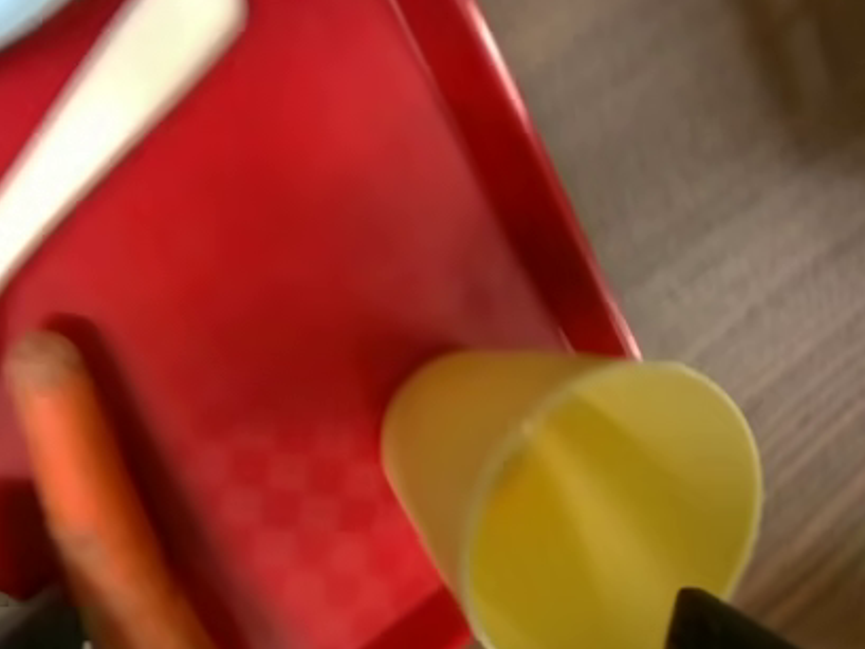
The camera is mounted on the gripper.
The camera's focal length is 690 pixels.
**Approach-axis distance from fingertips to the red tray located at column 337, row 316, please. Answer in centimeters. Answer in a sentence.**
Ignoring sideways offset, the red tray located at column 337, row 316 is ahead of the fingertips along the tool axis by 12.3 cm.

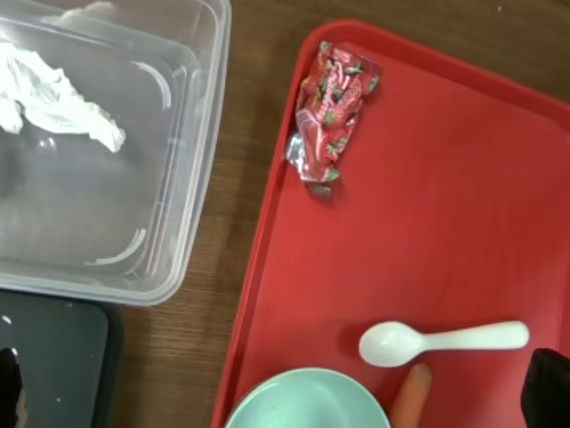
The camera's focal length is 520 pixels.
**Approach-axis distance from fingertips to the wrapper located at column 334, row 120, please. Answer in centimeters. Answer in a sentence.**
Ignoring sideways offset, the wrapper located at column 334, row 120 is ahead of the fingertips along the tool axis by 31.5 cm.

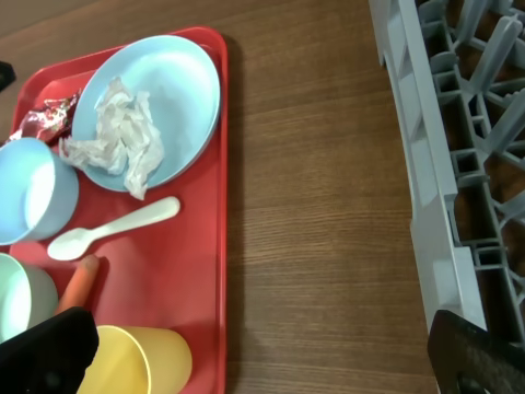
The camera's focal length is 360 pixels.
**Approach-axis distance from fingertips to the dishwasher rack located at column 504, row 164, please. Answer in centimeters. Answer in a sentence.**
Ignoring sideways offset, the dishwasher rack located at column 504, row 164 is ahead of the fingertips along the tool axis by 19.1 cm.

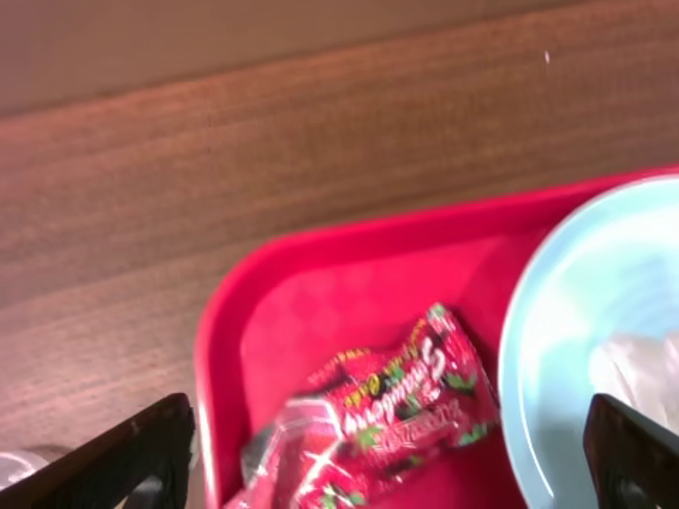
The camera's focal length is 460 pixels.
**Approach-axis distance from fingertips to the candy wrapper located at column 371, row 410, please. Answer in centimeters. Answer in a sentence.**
Ignoring sideways offset, the candy wrapper located at column 371, row 410 is ahead of the fingertips along the tool axis by 6.4 cm.

